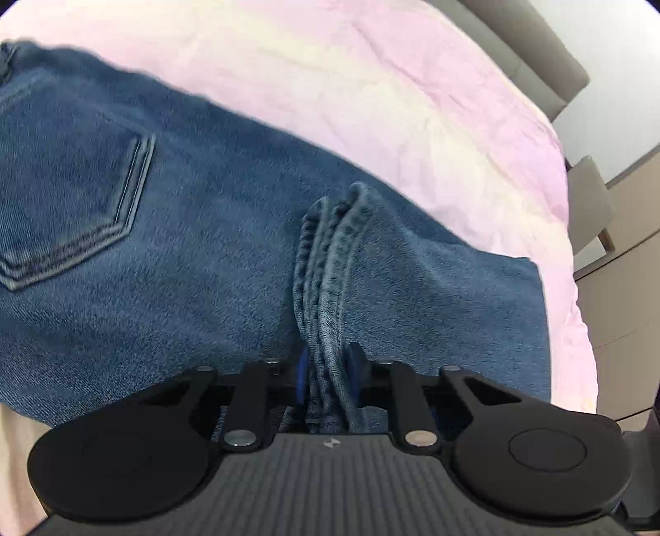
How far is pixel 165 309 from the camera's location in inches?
4.66

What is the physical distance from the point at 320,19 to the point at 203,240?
49.9cm

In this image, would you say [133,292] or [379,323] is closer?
[133,292]

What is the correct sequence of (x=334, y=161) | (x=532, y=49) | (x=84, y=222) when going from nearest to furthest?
(x=84, y=222) → (x=334, y=161) → (x=532, y=49)

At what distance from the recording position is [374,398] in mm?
98

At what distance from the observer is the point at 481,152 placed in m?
0.478

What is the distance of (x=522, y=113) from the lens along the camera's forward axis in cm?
60.7

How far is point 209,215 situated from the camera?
14.9 centimetres

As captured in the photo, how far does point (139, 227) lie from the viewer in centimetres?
12.3

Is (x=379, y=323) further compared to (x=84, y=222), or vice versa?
(x=379, y=323)

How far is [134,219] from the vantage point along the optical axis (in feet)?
0.402

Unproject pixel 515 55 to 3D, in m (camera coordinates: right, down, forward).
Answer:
(0.577, -0.697, 0.654)

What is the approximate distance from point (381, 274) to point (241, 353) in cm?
8.3

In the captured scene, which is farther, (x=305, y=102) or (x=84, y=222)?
(x=305, y=102)

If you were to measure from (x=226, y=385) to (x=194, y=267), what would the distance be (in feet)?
0.223

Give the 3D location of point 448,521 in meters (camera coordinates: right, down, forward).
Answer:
(0.019, 0.042, 0.036)

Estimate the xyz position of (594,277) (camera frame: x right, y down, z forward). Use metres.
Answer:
(1.313, 0.015, 1.128)

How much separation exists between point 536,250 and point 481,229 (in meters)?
0.184

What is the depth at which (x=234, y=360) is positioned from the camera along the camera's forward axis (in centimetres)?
12.5

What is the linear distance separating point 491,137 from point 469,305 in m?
0.504

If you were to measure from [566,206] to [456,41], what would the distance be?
0.503 m

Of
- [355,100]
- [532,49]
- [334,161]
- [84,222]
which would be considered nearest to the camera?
[84,222]

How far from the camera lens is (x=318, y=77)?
1.005ft
